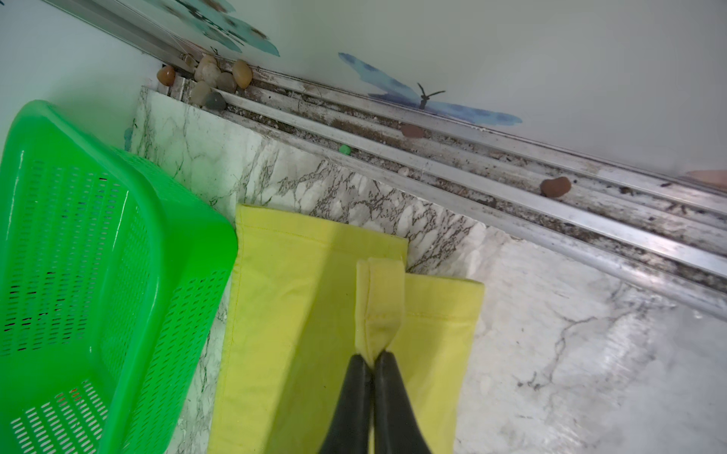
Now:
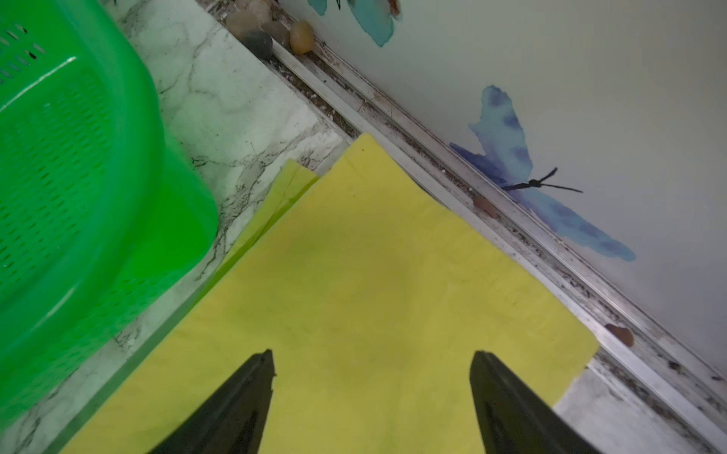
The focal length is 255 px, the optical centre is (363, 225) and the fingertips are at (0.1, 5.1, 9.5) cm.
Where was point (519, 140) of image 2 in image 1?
[386, 76]
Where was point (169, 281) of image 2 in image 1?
[223, 276]
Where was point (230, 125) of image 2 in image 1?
[219, 169]
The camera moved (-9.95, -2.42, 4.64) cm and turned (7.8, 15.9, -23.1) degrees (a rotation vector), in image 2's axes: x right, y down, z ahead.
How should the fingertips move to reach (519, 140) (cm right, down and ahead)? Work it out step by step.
Match in image 1: (386, 76)
Lens distortion: small
Corrected for the turn = (386, 76) rotated by (-7.8, -15.9, 23.1) degrees = (363, 126)
Shift in x = 363 − 519 = -156 px
Pixels from centre = 363 − 363 = 0 px
Depth = (focal length × move right − pixels from centre × move ahead) / shift = (255 × (-9.95) − 0 × 4.64) / (-156) = (-2537.25 − 0) / (-156) = -2537.25 / (-156) = 16.3 cm
Right of the camera ≈ 10.0 cm
Down from the camera ≈ -5.1 cm
Offset = (right, down, depth) − fingertips = (10.0, -5.1, 16.3) − (0.1, 5.1, 9.5) = (9.9, -10.2, 6.8) cm
If I closed now, would that point be between the fingertips? no
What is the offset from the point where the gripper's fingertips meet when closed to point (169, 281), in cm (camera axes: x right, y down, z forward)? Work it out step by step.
Match in image 1: (223, 276)
Lens distortion: small
Corrected for the turn = (223, 276) rotated by (-7.8, -15.9, 23.1) degrees = (87, 237)
Shift in x = 87 − 169 = -82 px
Pixels from centre = 87 − 363 = -276 px
Depth = (focal length × move right − pixels from centre × move ahead) / shift = (255 × (-9.95) − (-276) × 4.64) / (-82) = (-2537.25 − (-1280.64)) / (-82) = -1256.61 / (-82) = 15.3 cm
Right of the camera ≈ -11.6 cm
Down from the camera ≈ 3.2 cm
Offset = (right, down, depth) − fingertips = (-11.6, 3.2, 15.3) − (0.1, 5.1, 9.5) = (-11.7, -1.9, 5.8) cm
If I closed now, would that point be between the fingertips? no
